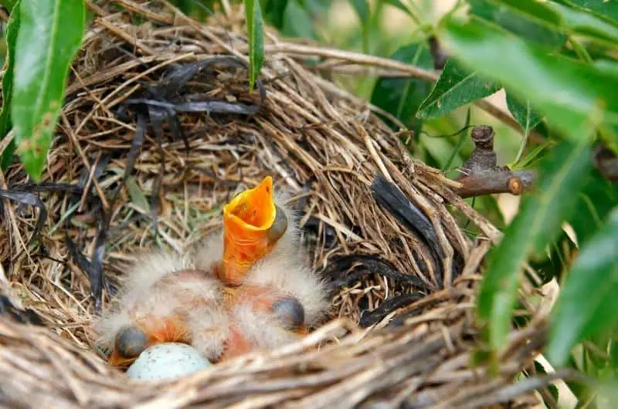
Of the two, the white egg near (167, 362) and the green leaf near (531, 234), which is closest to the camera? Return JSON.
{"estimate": "green leaf"}
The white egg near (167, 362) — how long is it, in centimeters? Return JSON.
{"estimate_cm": 2.6}
